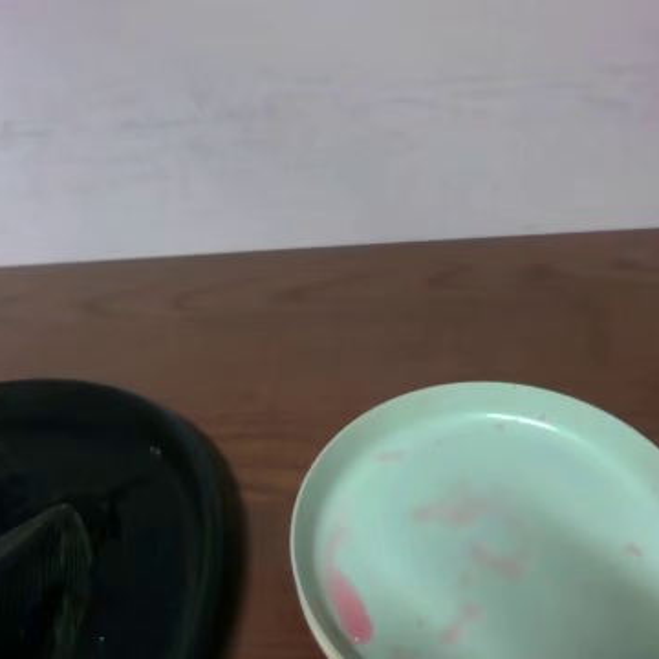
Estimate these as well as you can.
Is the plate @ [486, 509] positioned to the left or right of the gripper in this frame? Right
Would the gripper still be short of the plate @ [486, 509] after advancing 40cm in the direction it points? No
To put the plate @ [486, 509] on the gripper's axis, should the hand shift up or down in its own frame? Down
